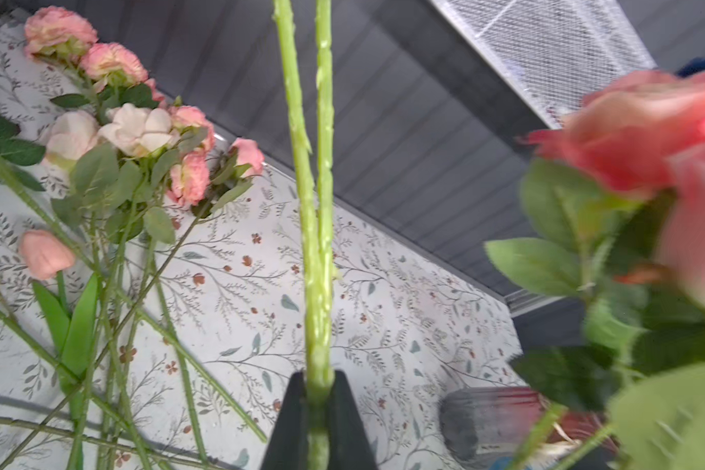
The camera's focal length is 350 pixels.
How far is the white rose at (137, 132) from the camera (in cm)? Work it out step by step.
Physical size ≈ 5.8 cm
Endpoints: (126, 103), (146, 154)
Size in pixels = √((146 − 126)² + (154 − 103)²) = 55 px
Distance from the camera = focal length × physical size / size in pixels = 350 × 5.8 / 55 = 36.9 cm
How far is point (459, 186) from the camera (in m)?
0.678
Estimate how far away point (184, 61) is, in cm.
53.3
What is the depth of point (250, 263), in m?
0.480
